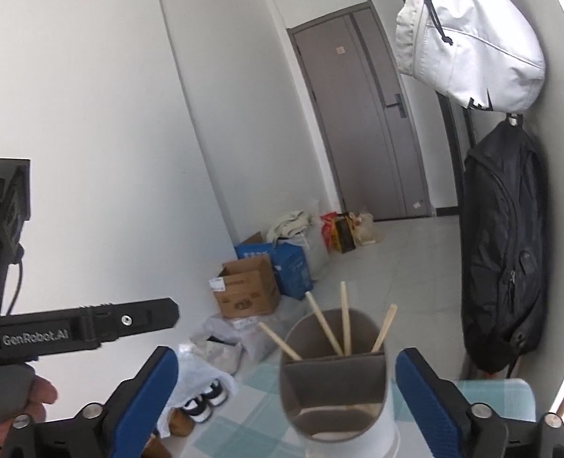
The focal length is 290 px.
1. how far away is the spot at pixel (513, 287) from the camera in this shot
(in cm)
34.3 centimetres
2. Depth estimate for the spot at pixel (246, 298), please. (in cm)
125.1 centimetres
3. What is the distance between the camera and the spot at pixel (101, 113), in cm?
96.1 centimetres
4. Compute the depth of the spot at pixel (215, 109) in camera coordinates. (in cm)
155.2 centimetres
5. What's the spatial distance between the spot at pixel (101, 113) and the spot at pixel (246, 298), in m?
1.043 metres
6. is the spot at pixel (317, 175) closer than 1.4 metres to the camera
no
